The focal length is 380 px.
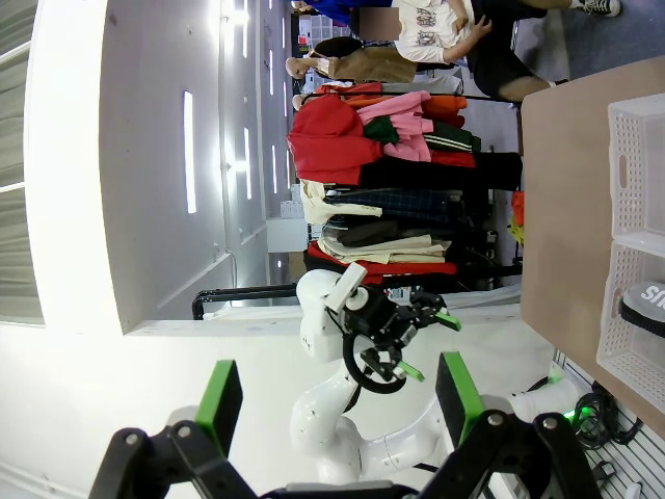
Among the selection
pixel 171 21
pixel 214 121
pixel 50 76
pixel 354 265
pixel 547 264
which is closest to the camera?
pixel 354 265

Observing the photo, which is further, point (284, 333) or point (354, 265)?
point (284, 333)

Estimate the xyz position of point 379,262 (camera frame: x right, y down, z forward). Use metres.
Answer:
(0.238, 0.039, 1.983)

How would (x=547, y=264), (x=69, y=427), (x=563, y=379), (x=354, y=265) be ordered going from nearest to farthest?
(x=354, y=265), (x=547, y=264), (x=563, y=379), (x=69, y=427)

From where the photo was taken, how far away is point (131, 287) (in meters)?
2.02

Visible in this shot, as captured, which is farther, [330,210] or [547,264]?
[330,210]

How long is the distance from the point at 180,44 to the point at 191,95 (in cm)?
47.3

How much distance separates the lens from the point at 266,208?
5.37 m

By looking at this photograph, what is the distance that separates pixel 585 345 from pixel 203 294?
6.325 ft

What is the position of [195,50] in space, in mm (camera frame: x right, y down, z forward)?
(-1236, -1822, 2861)

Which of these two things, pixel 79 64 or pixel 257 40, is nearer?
pixel 79 64

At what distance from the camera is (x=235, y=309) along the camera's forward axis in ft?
8.07

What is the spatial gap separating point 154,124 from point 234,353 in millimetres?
1620

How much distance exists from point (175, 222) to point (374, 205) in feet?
5.25

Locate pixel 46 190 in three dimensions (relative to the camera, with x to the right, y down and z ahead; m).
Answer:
(-1.627, -0.363, 1.663)

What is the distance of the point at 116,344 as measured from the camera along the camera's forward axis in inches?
73.76

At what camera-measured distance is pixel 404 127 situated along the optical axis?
65.93 inches

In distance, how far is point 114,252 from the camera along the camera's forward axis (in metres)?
1.85

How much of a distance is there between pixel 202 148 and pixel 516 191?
2589 mm

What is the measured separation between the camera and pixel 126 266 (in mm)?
1969

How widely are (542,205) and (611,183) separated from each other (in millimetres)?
345

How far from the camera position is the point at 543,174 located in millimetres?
781

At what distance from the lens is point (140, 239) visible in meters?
2.14
